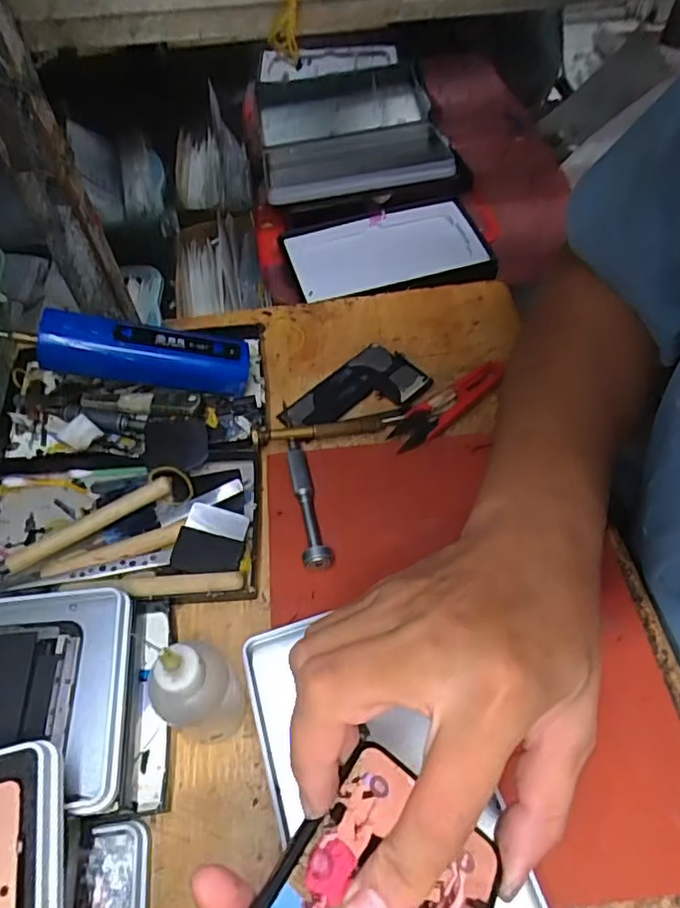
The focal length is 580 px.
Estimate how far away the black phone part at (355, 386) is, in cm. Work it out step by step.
Endpoints: (293, 427), (399, 352)
True span ≈ 9.3 cm
Apparent span = √((399 - 293)² + (427 - 352)²) = 130 px
Distance = focal length × true span / apparent span = 580 × 9.3 / 130 = 41.5 cm
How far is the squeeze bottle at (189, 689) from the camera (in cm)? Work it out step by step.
Endpoints: (147, 691), (244, 692)
True span ≈ 4.4 cm
Apparent span = √((244 - 147)² + (692 - 691)²) = 97 px
Distance = focal length × true span / apparent span = 580 × 4.4 / 97 = 26.3 cm
